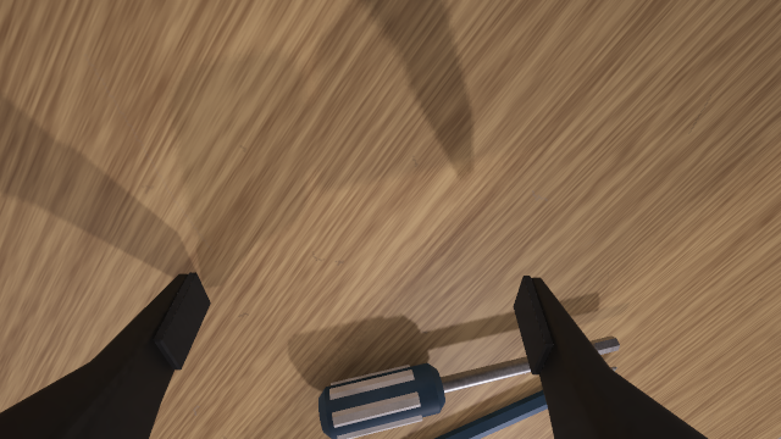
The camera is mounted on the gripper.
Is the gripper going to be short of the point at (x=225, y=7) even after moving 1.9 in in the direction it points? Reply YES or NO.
NO
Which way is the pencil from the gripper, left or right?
right
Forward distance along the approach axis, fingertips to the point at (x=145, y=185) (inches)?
0.3 in
